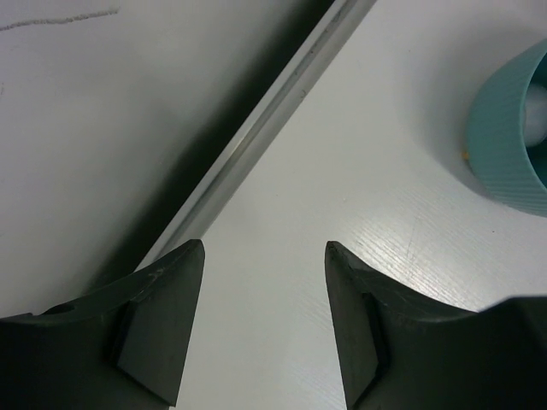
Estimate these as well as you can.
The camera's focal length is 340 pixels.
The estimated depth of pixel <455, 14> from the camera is 12 inches.
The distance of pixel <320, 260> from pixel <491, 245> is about 6 inches.
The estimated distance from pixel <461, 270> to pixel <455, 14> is 9 inches.
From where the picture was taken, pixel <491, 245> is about 12 inches away.
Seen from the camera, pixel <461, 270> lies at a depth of 13 inches.
